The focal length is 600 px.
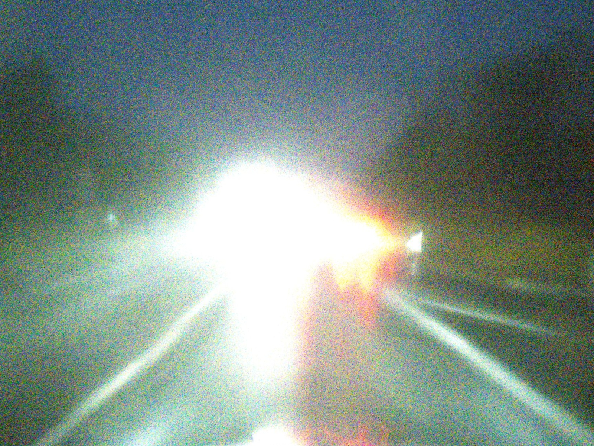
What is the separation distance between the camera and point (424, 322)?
362 inches

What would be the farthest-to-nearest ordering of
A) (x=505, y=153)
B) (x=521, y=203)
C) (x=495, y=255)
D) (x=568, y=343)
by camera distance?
(x=505, y=153) → (x=521, y=203) → (x=495, y=255) → (x=568, y=343)

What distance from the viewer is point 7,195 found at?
46145 mm

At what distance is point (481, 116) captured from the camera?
34.1 m

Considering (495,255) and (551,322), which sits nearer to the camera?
(551,322)

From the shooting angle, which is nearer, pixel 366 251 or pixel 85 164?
pixel 85 164

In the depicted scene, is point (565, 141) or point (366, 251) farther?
point (366, 251)

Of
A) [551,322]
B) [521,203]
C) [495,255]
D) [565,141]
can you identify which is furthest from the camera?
[521,203]

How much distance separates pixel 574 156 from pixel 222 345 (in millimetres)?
20103

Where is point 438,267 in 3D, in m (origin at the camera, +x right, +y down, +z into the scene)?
(7.71, 2.31, 32.39)

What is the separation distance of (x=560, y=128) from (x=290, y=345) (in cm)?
1955

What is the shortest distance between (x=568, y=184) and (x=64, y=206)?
38304mm

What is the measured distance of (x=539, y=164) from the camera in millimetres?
31802

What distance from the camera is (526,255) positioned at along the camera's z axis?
25018mm

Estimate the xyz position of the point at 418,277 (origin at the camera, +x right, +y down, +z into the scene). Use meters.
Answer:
(6.63, 2.83, 32.37)

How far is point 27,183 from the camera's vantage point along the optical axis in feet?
163

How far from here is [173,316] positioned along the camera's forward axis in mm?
9152

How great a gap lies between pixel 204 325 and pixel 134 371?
8.09ft

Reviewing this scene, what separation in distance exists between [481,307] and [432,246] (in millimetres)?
22178

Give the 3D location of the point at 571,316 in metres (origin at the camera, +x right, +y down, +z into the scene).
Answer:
(4.35, 1.40, 9.35)

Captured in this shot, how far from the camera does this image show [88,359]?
20.6ft

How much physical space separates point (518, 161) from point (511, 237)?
7.21 m

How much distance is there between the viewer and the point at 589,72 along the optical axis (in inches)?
847
